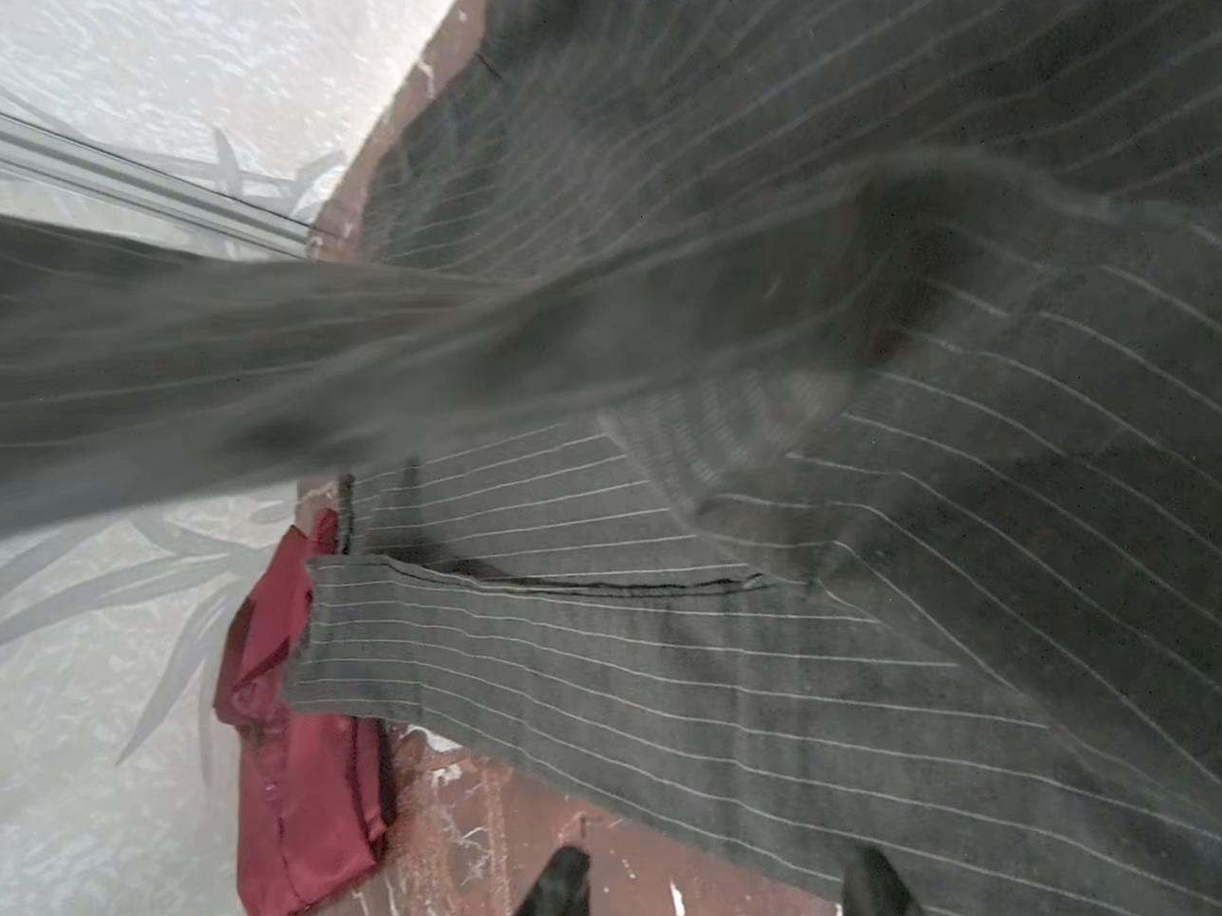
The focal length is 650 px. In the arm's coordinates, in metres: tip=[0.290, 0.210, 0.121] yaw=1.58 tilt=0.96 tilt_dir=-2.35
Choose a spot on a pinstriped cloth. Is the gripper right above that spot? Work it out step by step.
Pinstriped cloth: pixel (1136, 397)
Spot straight below the gripper: (978, 763)
Gap right in the picture ≈ 0.042 m
Gap up in the picture ≈ 0.080 m
Picture right, in the arm's axes = (cos(yaw), sin(yaw)) = (cos(1.58), sin(1.58)) = (-0.009, 1.000)
Picture up, in the arm's axes = (-sin(yaw), cos(yaw)) = (-1.000, -0.009)
Move = gap right × picture right + gap up × picture up = 0.042 × (-0.009, 1.000) + 0.080 × (-1.000, -0.009) = (-0.080, 0.041) m
Target = tip + move = (0.290, 0.210) + (-0.080, 0.041) = (0.210, 0.251) m
Distance to move = √((-0.080)² + 0.041²) = 0.090 m
Lined up (within 0.02 m)? 0.090 ≥ 0.02, so no
